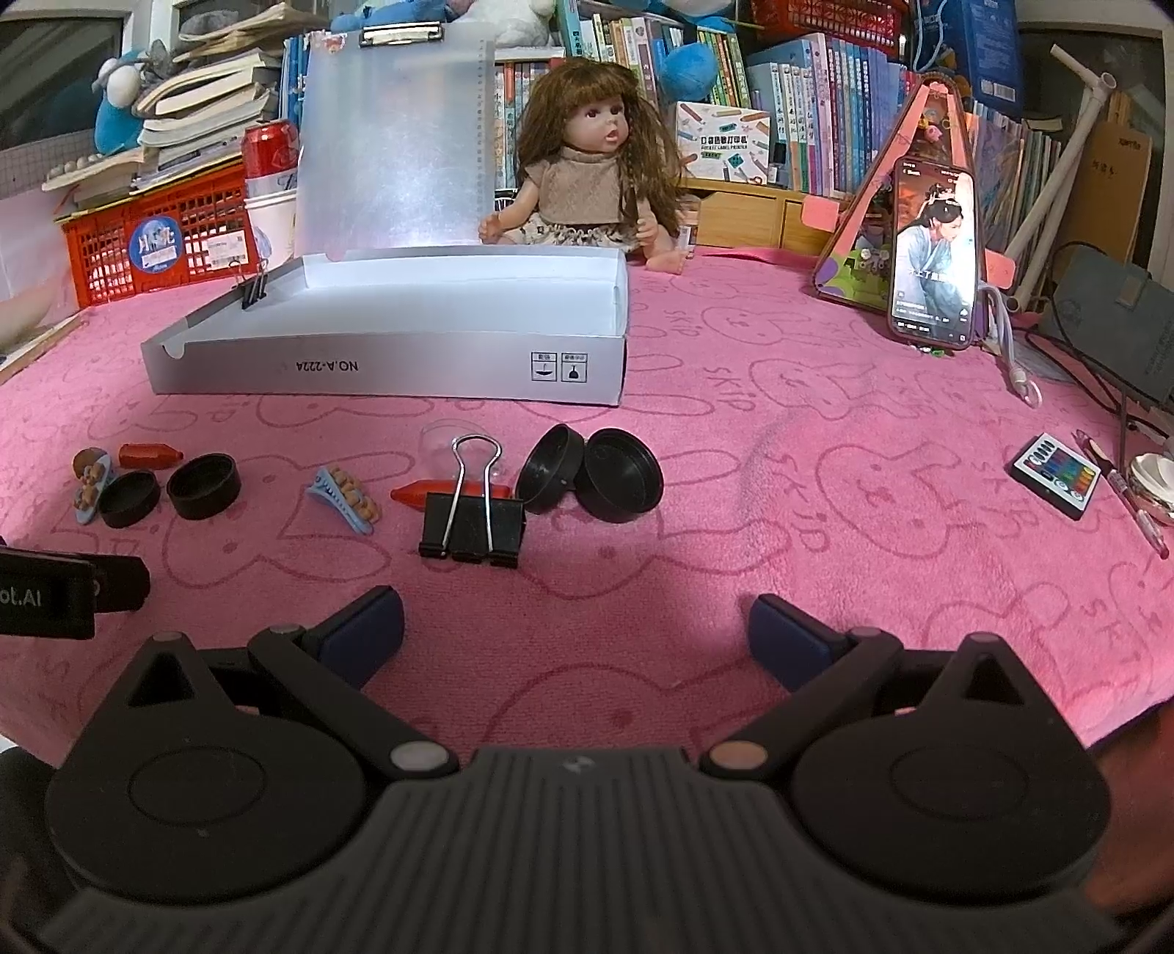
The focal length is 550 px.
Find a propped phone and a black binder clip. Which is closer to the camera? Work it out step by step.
Propped phone: pixel (935, 243), depth ≈ 36.3 cm
Black binder clip: pixel (467, 528), depth ≈ 17.5 cm
Compare the depths: 17.5 < 36.3
Answer: black binder clip
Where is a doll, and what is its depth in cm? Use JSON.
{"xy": [596, 150], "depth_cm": 48.5}
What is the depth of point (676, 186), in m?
0.525
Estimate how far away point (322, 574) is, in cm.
16.6
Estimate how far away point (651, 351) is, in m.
0.333
